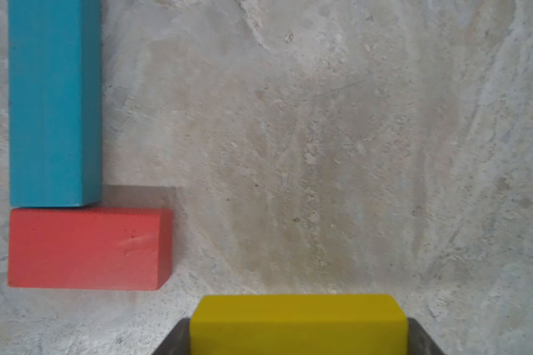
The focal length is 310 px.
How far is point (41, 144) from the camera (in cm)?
12.6
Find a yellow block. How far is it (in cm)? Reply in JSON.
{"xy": [284, 353], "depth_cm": 7.8}
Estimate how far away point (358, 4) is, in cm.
14.4
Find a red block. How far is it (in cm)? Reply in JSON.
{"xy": [92, 247], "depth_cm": 12.6}
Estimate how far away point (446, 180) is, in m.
0.145
